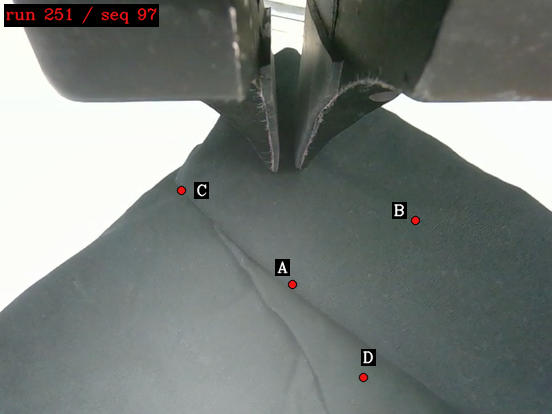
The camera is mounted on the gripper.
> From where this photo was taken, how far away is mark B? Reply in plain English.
It's roughly 0.139 metres from the lens.
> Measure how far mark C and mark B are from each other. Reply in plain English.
Approximately 0.098 metres.
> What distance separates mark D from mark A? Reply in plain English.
The distance is about 0.043 metres.
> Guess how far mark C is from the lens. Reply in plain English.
0.146 metres from the camera.
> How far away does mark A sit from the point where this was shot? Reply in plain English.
About 0.134 metres from the camera.
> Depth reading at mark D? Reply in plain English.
Somewhere near 0.127 metres.
